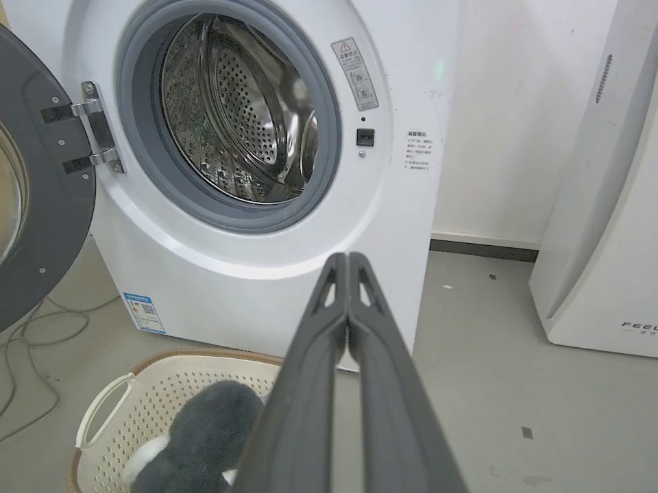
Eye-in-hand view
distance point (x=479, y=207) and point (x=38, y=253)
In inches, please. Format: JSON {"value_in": 37.5}
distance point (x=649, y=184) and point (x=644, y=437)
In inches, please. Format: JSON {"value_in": 17.2}
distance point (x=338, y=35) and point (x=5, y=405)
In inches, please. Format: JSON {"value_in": 35.2}
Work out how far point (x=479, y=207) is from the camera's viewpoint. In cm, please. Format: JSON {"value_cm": 92.3}
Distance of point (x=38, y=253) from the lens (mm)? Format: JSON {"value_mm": 485}
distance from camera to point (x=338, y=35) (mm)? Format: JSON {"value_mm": 372}
